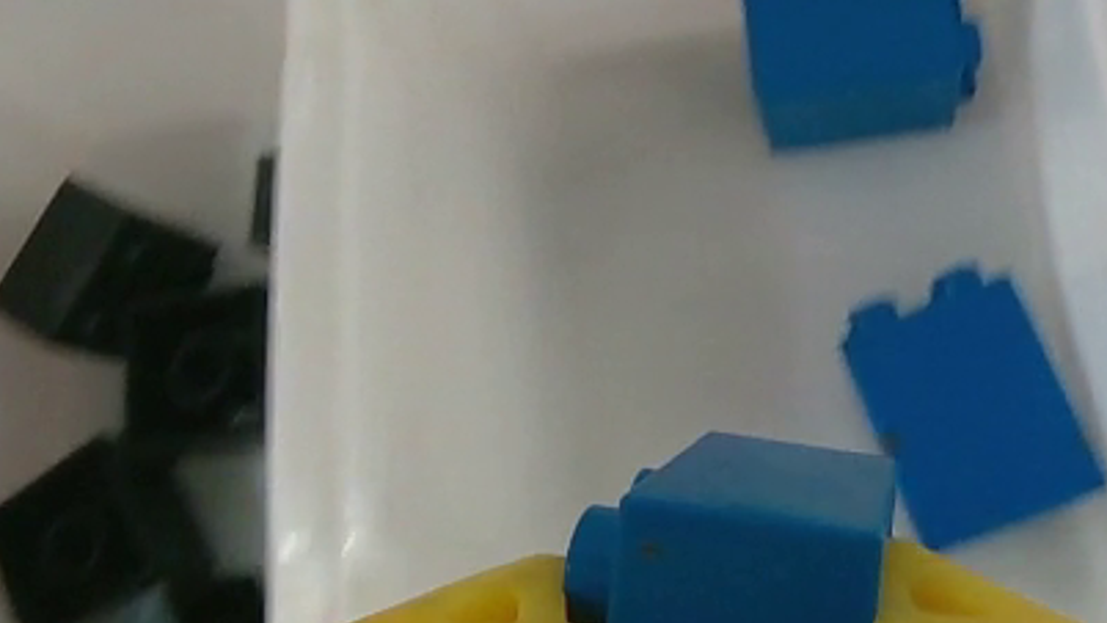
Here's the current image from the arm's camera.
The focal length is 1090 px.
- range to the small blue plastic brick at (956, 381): 0.180 m
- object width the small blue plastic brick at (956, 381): 0.031 m
